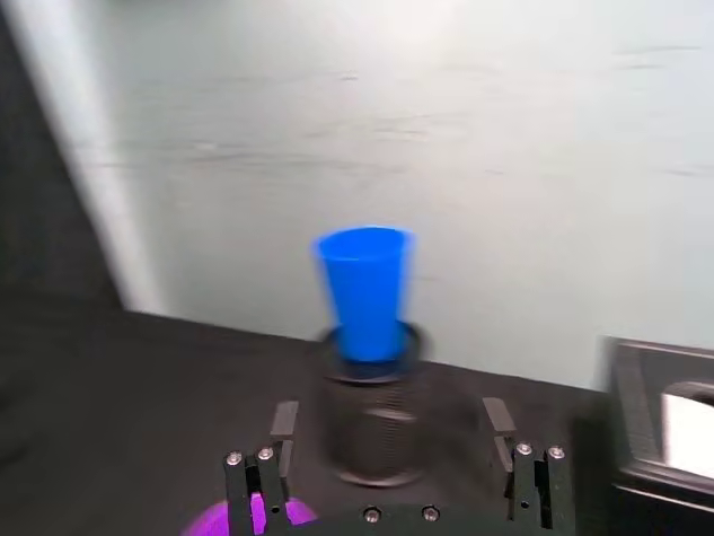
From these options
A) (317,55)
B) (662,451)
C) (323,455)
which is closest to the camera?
(662,451)

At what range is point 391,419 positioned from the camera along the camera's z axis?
30.2 cm

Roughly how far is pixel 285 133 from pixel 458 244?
0.34m

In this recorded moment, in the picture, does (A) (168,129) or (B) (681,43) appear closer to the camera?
(B) (681,43)

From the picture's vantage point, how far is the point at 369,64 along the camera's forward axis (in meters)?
0.64

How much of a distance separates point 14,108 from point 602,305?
1020mm

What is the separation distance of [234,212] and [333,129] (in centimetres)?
26.8

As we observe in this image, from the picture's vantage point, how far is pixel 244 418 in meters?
0.41

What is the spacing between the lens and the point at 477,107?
24.05 inches

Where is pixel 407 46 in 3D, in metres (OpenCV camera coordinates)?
(0.071, -0.307, 0.614)

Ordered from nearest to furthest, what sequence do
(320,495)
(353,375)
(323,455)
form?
(353,375), (320,495), (323,455)

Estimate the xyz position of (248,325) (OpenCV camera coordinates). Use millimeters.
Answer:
(-235, 125, 963)

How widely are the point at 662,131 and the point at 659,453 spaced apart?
0.47 m

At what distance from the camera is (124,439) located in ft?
1.29

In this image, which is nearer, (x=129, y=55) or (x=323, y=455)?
(x=323, y=455)

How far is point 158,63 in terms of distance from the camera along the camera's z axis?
2.545 feet

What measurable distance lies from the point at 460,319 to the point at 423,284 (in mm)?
87

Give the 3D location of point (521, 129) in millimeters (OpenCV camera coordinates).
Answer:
(223, -188, 600)

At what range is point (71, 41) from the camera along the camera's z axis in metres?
0.81

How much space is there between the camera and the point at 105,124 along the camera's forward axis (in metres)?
0.88

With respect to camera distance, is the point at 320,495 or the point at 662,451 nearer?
the point at 662,451

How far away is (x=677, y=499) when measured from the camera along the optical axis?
0.21 metres

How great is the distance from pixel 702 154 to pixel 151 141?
0.88 m
